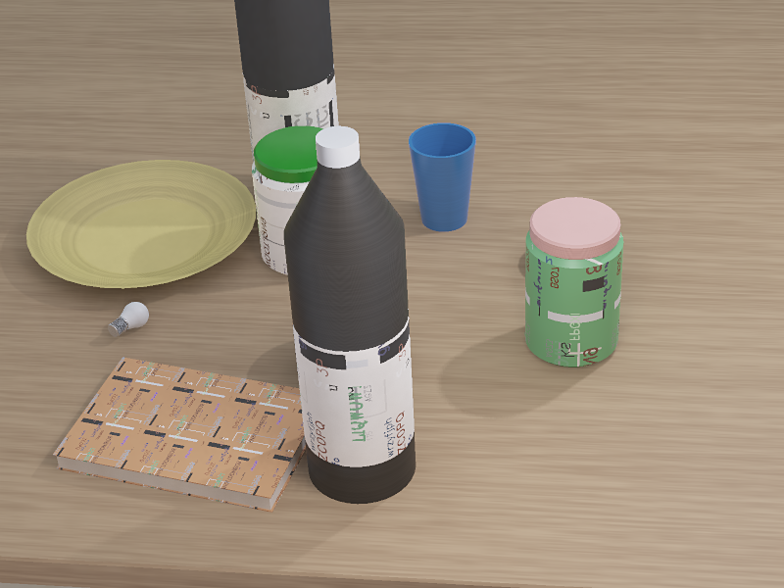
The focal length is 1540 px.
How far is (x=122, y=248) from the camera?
1515mm

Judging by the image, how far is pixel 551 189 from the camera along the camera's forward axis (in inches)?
61.89

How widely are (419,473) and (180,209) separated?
0.46 metres

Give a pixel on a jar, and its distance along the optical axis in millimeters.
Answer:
(573, 281), 1281 millimeters

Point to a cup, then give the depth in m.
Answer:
(443, 173), 1.470 m

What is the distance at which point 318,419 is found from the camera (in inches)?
46.46

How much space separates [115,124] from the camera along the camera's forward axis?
1718 mm

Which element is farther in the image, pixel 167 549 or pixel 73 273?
pixel 73 273

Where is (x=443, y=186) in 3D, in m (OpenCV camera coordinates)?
(0.050, -0.103, 1.481)

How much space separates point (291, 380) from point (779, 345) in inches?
16.94

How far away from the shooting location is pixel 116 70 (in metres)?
1.82

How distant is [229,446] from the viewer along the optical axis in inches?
49.48

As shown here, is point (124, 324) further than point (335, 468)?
Yes

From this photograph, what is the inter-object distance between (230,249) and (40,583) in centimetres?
40.2

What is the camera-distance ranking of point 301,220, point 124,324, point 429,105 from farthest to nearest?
point 429,105 → point 124,324 → point 301,220

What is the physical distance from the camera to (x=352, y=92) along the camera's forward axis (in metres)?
1.75

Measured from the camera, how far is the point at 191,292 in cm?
145.7

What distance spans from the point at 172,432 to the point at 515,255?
39.6 cm

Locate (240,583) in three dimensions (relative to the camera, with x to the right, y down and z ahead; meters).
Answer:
(-0.116, 0.221, 1.176)
